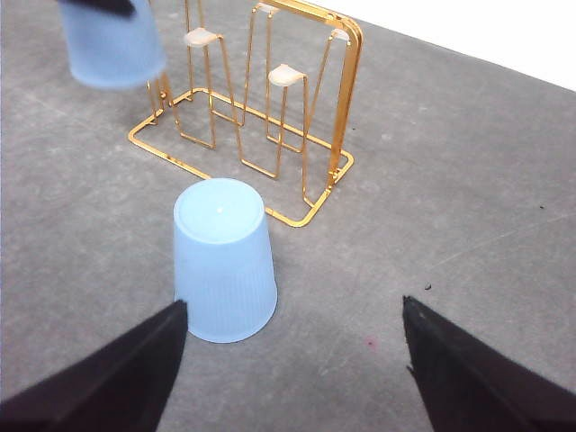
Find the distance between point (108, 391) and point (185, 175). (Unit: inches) Around 14.1 in.
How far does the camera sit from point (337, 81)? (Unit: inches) Around 22.3 in.
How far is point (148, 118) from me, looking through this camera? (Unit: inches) Around 18.7 in.
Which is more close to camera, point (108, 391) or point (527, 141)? Point (108, 391).
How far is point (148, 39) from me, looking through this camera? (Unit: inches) Around 14.0 in.
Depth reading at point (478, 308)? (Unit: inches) Around 13.7 in.
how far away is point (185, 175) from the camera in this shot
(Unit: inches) Around 16.6 in.
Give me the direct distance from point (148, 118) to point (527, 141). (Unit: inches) Around 18.2 in.
